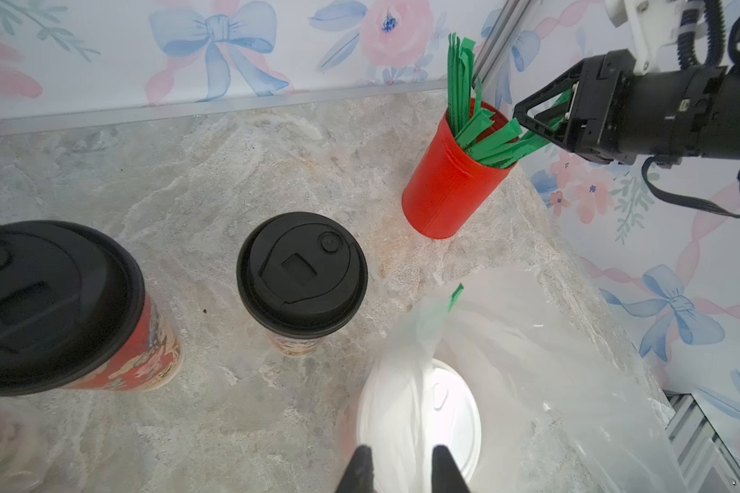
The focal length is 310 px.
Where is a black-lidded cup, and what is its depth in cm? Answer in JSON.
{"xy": [300, 260], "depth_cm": 21.2}
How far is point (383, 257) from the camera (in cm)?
44.0
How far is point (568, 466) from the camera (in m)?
0.424
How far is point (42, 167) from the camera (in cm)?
33.4
